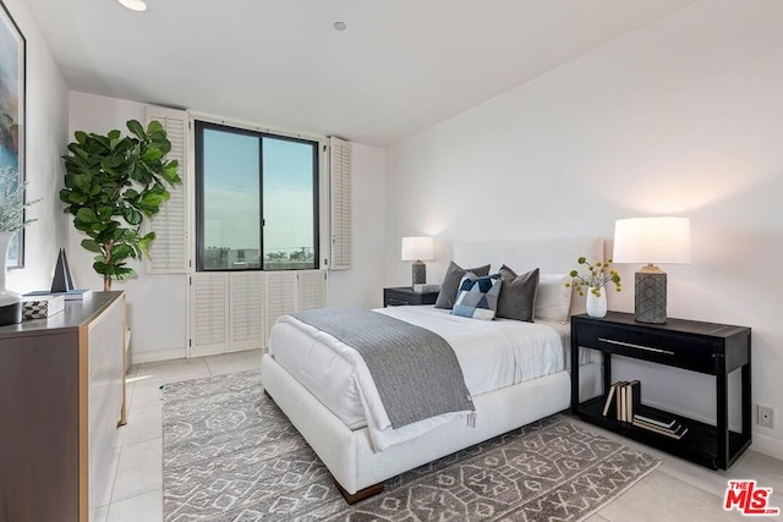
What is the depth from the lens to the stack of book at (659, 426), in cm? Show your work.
Edge pixels: (633, 415), (687, 433)
True size parallel to the image plane ~ 33.8 cm
Apparent size = sqrt((687 - 633)**2 + (433 - 415)**2) = 57 px
Focal length ~ 370 px
Distance = focal length * true size / apparent size = 370 * 33.8 / 57 = 219.4 cm
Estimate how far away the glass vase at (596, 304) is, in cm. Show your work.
Edge pixels: (600, 288), (600, 317)
True size parallel to the image plane ~ 19.9 cm
Apparent size = 317 - 288 = 29 px
Distance = focal length * true size / apparent size = 370 * 19.9 / 29 = 253.9 cm
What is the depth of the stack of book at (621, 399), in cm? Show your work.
Edge pixels: (625, 380), (625, 423)
True size parallel to the image plane ~ 27.6 cm
Apparent size = 423 - 380 = 43 px
Distance = focal length * true size / apparent size = 370 * 27.6 / 43 = 237.5 cm
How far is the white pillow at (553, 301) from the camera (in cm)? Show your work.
Edge pixels: (553, 274), (553, 321)
True size parallel to the image plane ~ 37.1 cm
Apparent size = 321 - 274 = 47 px
Distance = focal length * true size / apparent size = 370 * 37.1 / 47 = 292.1 cm
